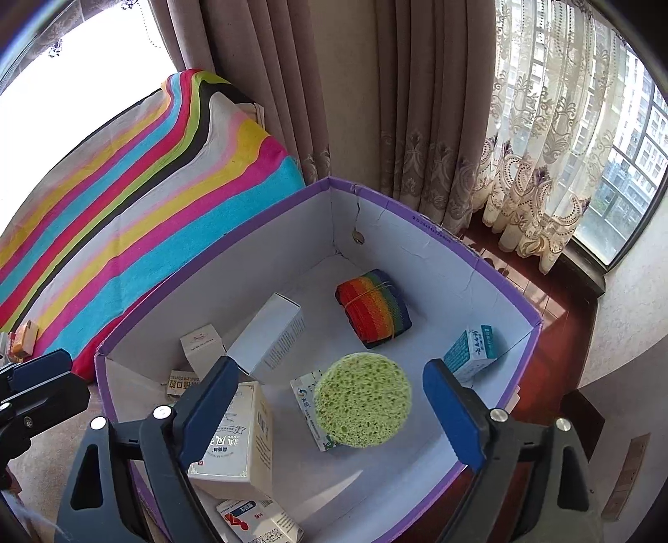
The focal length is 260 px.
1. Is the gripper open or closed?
The gripper is open.
2. Which is nearer to us in this shot, point (435, 287) or point (492, 393)? Format: JSON
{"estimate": "point (492, 393)"}
3. whether the tall printed carton near (238, 435) is farther from the viewer than the teal-and-white box near (471, 351)
Format: JSON
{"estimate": false}
4. Could you tell me how far apart the teal-and-white box near (471, 351) and the tall printed carton near (238, 435) really are, in inches? Format: JSON
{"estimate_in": 7.7}
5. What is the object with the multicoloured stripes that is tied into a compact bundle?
It is a rolled-up piece of rainbow-striped fabric or strap.
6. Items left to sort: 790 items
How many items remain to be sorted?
790 items
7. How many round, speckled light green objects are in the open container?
One
